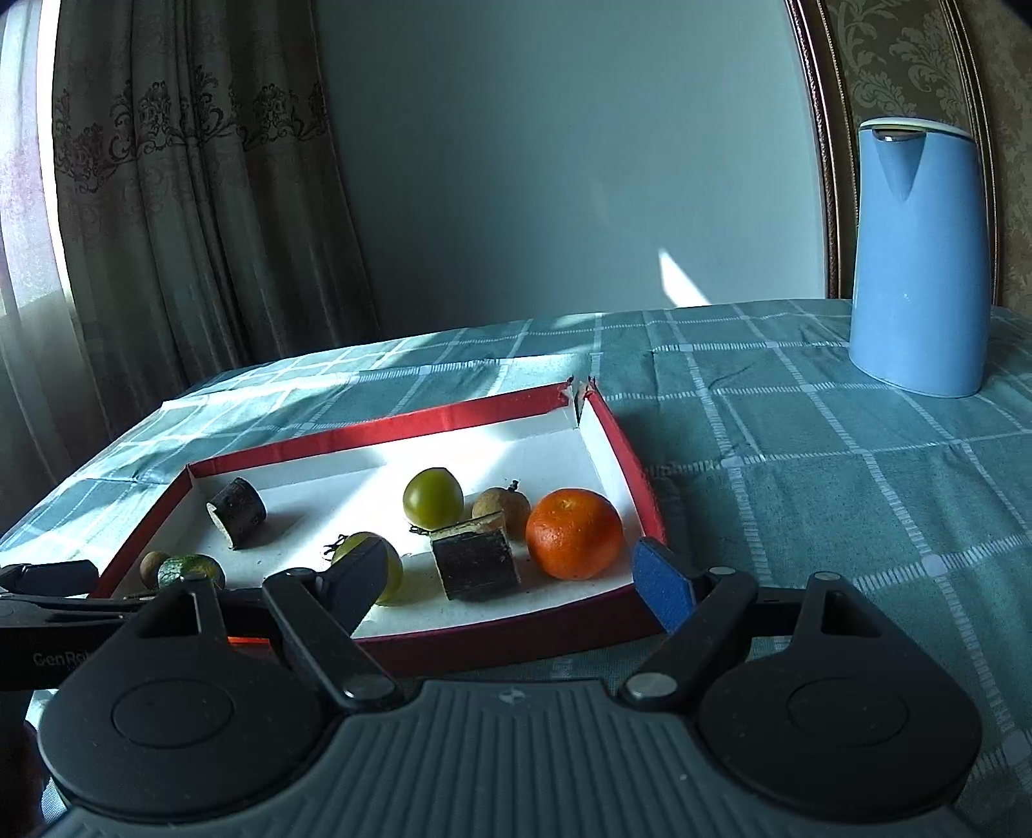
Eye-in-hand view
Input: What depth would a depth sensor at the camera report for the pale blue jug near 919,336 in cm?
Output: 29 cm, roughly.
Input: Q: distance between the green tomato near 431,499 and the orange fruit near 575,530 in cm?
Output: They're about 9 cm apart.
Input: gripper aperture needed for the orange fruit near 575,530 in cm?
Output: My estimate is 4 cm.
